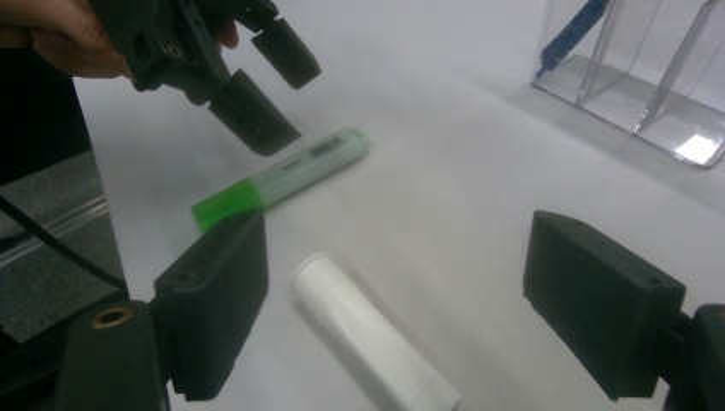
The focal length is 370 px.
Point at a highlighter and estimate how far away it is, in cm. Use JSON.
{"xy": [339, 149], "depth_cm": 24.2}
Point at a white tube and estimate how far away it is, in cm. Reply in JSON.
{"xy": [329, 293], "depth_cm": 16.7}
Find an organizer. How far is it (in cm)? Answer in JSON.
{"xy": [630, 62], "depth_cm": 21.2}
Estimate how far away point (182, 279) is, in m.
0.067
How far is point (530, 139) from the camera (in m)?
0.245
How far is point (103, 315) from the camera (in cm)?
6.2
